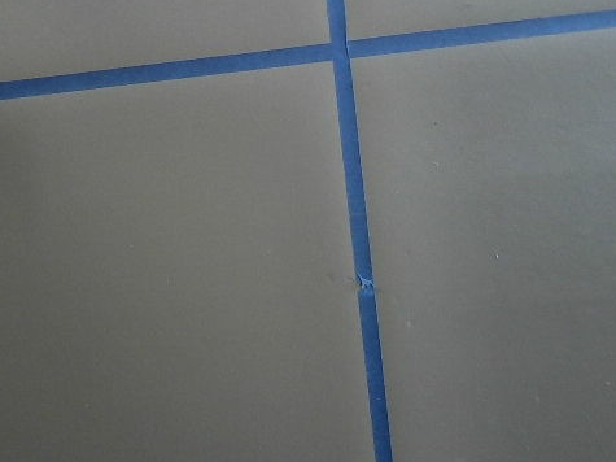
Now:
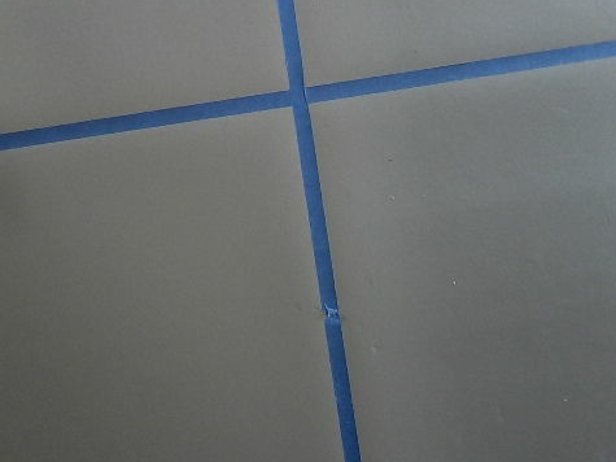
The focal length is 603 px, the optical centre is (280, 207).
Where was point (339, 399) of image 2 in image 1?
[369, 374]
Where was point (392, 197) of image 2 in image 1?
[435, 163]
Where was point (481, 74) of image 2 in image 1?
[538, 33]
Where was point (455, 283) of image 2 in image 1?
[498, 257]
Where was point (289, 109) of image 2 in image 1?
[329, 64]
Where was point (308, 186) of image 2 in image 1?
[346, 148]
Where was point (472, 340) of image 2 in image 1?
[513, 317]
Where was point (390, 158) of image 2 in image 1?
[436, 121]
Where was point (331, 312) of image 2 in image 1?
[365, 283]
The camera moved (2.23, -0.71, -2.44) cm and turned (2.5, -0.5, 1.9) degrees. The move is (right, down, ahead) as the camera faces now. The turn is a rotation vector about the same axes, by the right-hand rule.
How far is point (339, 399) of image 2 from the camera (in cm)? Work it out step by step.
In image 1: (369, 374)
Lens distortion: small
Without the rotation = (369, 374) rotated by (-2.5, 0.5, -1.9) degrees = (382, 400)
Disparity in x = 382 - 339 = 43 px
Pixels from centre = 382 - 280 = 102 px
Depth = (focal length * move right - pixels from centre * move ahead) / disparity = (603 * 2.23 - 102 * (-2.44)) / 43 = (1344.69 - (-248.88)) / 43 = 1593.57 / 43 = 37.1 cm
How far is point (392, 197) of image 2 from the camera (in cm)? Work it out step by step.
In image 1: (435, 163)
Lens distortion: small
Without the rotation = (435, 163) rotated by (-2.5, 0.5, -1.9) degrees = (439, 184)
Disparity in x = 439 - 392 = 47 px
Pixels from centre = 439 - 280 = 159 px
Depth = (focal length * move right - pixels from centre * move ahead) / disparity = (603 * 2.23 - 159 * (-2.44)) / 47 = (1344.69 - (-387.96)) / 47 = 1732.65 / 47 = 36.9 cm
